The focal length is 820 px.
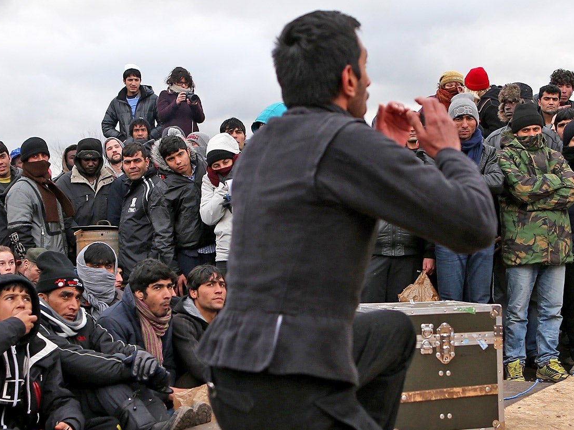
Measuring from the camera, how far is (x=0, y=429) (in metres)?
4.13

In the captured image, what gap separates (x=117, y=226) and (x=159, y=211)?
601mm

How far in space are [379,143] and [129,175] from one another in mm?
5644

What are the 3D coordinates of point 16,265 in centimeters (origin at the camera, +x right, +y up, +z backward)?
(-192, -36, -588)

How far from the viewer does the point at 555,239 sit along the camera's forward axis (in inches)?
248

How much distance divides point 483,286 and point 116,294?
2946 millimetres

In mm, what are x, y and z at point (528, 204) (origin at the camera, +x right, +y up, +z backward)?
(1896, 80, -6319)

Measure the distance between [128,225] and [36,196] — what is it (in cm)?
91

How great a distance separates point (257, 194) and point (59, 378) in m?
2.74

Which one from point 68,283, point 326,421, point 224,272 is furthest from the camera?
point 224,272

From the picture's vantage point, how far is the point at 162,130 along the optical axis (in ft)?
33.6

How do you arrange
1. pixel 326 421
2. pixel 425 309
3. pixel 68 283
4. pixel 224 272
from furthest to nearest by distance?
pixel 224 272, pixel 68 283, pixel 425 309, pixel 326 421

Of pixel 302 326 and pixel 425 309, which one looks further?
pixel 425 309

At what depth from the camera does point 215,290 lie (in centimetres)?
542

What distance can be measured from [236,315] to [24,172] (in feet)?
20.0

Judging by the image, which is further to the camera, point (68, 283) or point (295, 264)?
point (68, 283)

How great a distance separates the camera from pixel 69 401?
4402mm

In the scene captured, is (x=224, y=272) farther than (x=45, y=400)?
Yes

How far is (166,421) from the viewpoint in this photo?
15.1ft

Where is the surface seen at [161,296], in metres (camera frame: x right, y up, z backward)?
(-0.82, -0.53, -5.34)

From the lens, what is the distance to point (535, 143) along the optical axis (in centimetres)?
641

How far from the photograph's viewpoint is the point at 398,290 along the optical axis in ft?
20.8

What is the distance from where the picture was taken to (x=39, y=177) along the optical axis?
7.60 meters
